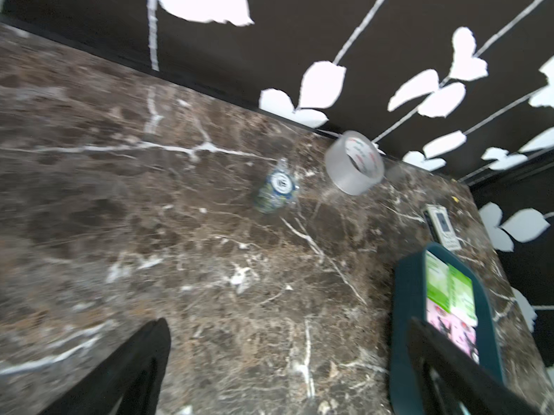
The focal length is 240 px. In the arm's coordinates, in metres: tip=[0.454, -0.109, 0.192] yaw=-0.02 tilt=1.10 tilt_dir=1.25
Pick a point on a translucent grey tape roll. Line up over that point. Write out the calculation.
Translucent grey tape roll: pixel (348, 160)
Where the gripper would land: (200, 343)
Offset right in the image: about 0.177 m
Offset up in the image: about 0.242 m
Image right, in the arm's axes = (cos(yaw), sin(yaw)) = (cos(-0.02), sin(-0.02)) = (1.000, -0.020)
Image up, in the arm's axes = (-sin(yaw), cos(yaw)) = (0.020, 1.000)
Move = offset right * image right + offset up * image up = 0.177 * (1.000, -0.020) + 0.242 * (0.020, 1.000) = (0.182, 0.238) m
New position = tip + move = (0.454, -0.109) + (0.182, 0.238) = (0.636, 0.129) m
Length of the move = sqrt(0.182^2 + 0.238^2) = 0.300 m
Lined up before moving (within 0.02 m)? 0.300 >= 0.02, so no
